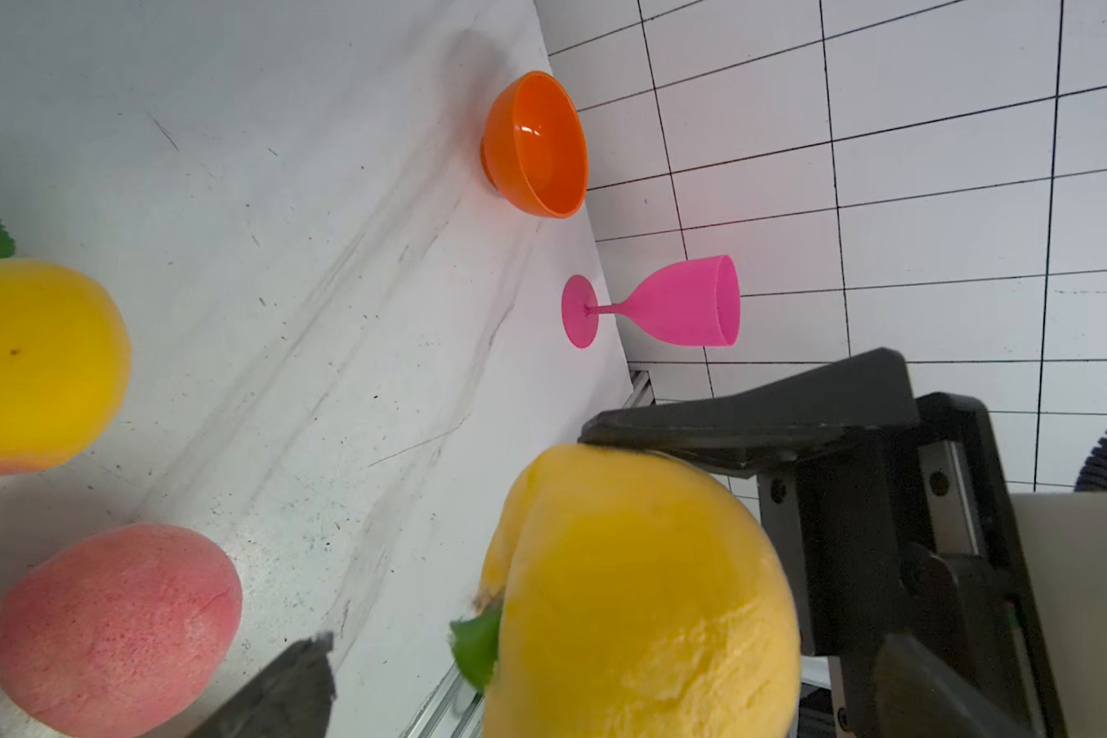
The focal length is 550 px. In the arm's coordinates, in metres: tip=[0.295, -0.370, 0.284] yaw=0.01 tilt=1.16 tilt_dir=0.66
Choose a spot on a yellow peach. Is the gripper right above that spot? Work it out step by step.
Yellow peach: pixel (638, 637)
Spot straight below the gripper: (15, 525)
Gap right in the picture ≈ 0.002 m
Gap up in the picture ≈ 0.004 m
Picture right, in the arm's axes = (cos(yaw), sin(yaw)) = (cos(0.01), sin(0.01)) = (1.000, 0.010)
Picture up, in the arm's axes = (-sin(yaw), cos(yaw)) = (-0.010, 1.000)
Move = gap right · picture right + gap up · picture up = 0.002 · (1.000, 0.010) + 0.004 · (-0.010, 1.000) = (0.002, 0.004) m
Goal = tip + move = (0.295, -0.370) + (0.002, 0.004) = (0.297, -0.366) m
Distance to move = √(0.002² + 0.004²) = 0.004 m
Lined up (within 0.02 m)? 0.004 < 0.02, so yes
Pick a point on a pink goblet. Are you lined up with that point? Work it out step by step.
Pink goblet: pixel (680, 301)
Spot straight below the gripper: (15, 525)
Gap right in the picture ≈ 0.386 m
Gap up in the picture ≈ 0.140 m
Picture right, in the arm's axes = (cos(yaw), sin(yaw)) = (cos(0.01), sin(0.01)) = (1.000, 0.010)
Picture up, in the arm's axes = (-sin(yaw), cos(yaw)) = (-0.010, 1.000)
Move = gap right · picture right + gap up · picture up = 0.386 · (1.000, 0.010) + 0.140 · (-0.010, 1.000) = (0.385, 0.144) m
Goal = tip + move = (0.295, -0.370) + (0.385, 0.144) = (0.680, -0.226) m
Distance to move = √(0.385² + 0.144²) = 0.411 m
Lined up (within 0.02 m)? 0.411 ≥ 0.02, so no
